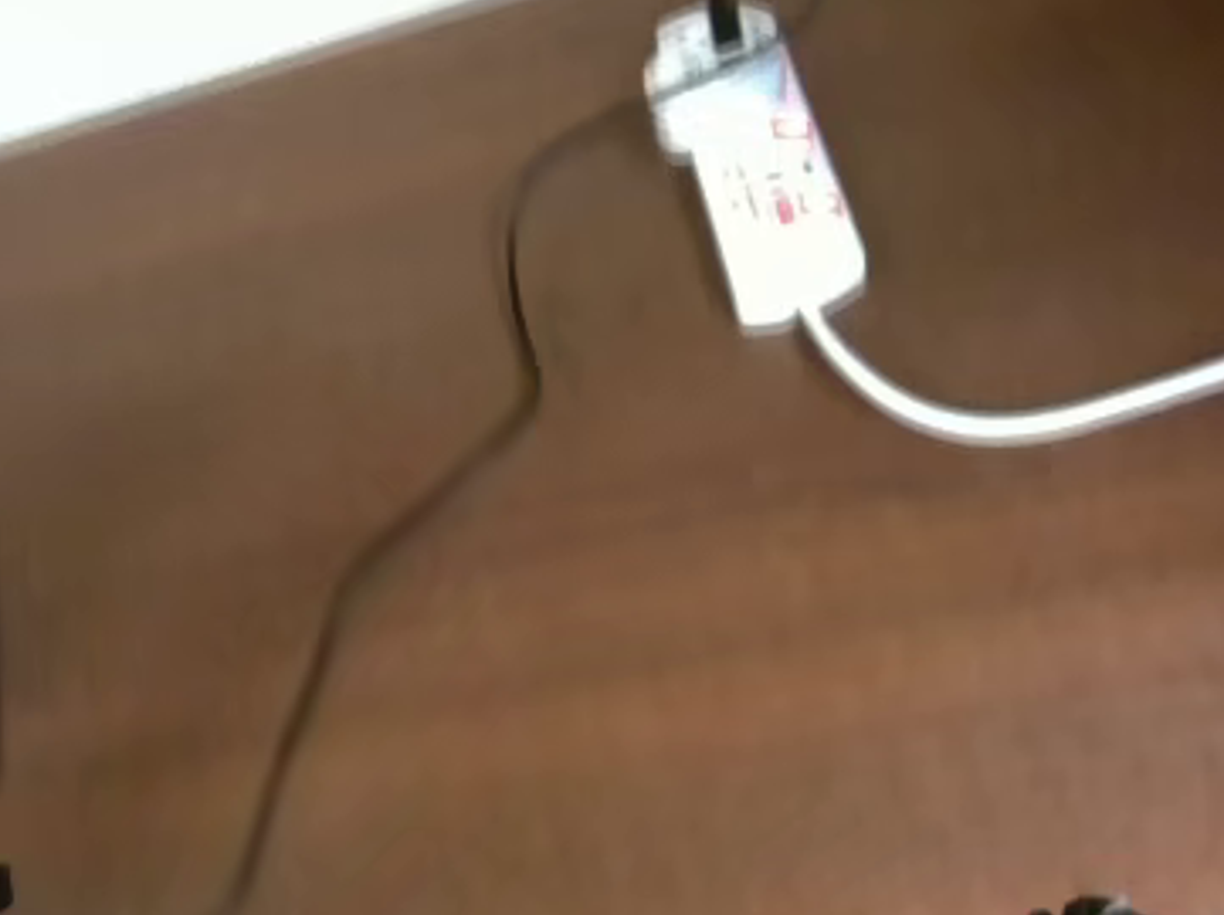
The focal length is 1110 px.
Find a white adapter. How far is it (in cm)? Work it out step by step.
Location: (734, 120)
Edges: (701, 182), (818, 137)
Size in the image = sqrt((818 - 701)^2 + (182 - 137)^2) = 125 px
Real size ≈ 6.5 cm
Depth = focal length * real size / size in the image = 1110 * 6.5 / 125 = 57.7 cm
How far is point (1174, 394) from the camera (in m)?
0.482
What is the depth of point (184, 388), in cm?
62.2
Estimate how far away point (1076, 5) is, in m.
0.604
